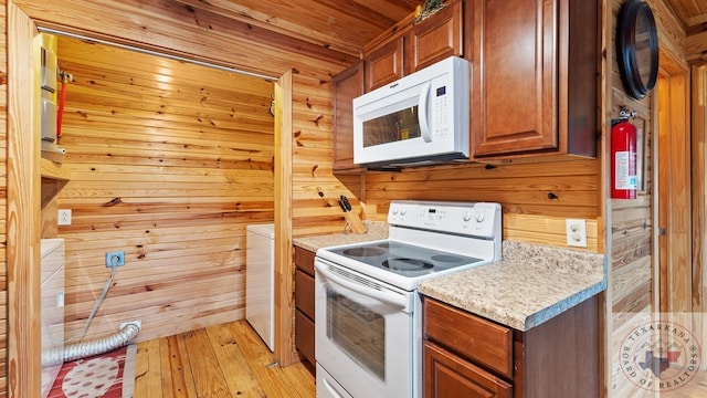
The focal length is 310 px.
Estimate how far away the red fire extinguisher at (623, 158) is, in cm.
115.6
